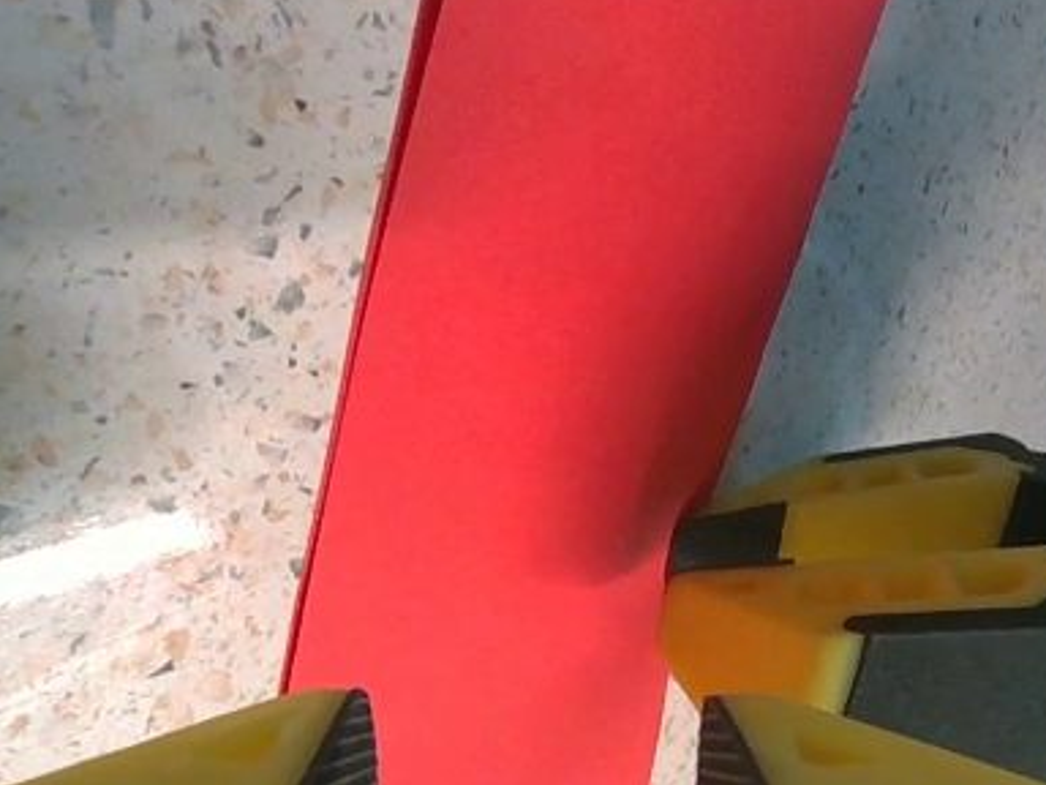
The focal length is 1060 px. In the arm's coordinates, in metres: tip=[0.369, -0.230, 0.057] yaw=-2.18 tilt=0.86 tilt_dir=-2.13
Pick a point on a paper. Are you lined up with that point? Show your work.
Paper: pixel (603, 246)
Spot straight below the gripper: (230, 542)
Gap right in the picture ≈ 0.066 m
Gap up in the picture ≈ 0.019 m
Picture right, in the arm's axes = (cos(yaw), sin(yaw)) = (cos(-2.18), sin(-2.18)) = (-0.572, -0.820)
Picture up, in the arm's axes = (-sin(yaw), cos(yaw)) = (0.820, -0.572)
Move = gap right × picture right + gap up × picture up = 0.066 × (-0.572, -0.820) + 0.019 × (0.820, -0.572) = (-0.022, -0.065) m
Target = tip + move = (0.369, -0.230) + (-0.022, -0.065) = (0.347, -0.295) m
Distance to move = √((-0.022)² + (-0.065)²) = 0.069 m
Lined up (within 0.02 m)? 0.069 ≥ 0.02, so no
